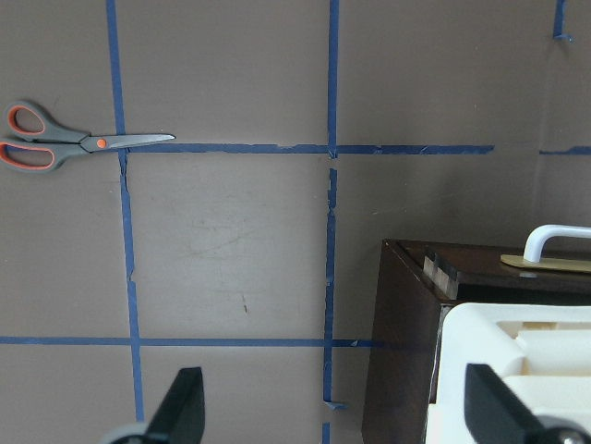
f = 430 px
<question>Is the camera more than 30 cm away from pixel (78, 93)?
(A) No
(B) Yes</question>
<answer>(B)</answer>
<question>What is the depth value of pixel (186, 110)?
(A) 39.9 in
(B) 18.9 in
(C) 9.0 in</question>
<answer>(B)</answer>
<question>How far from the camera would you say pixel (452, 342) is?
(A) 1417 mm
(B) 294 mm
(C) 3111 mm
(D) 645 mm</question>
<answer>(B)</answer>
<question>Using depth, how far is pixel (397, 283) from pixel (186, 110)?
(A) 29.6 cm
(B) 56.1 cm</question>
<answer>(A)</answer>
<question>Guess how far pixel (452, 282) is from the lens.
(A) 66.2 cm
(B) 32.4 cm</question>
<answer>(B)</answer>
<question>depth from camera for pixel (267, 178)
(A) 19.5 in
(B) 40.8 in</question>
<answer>(A)</answer>
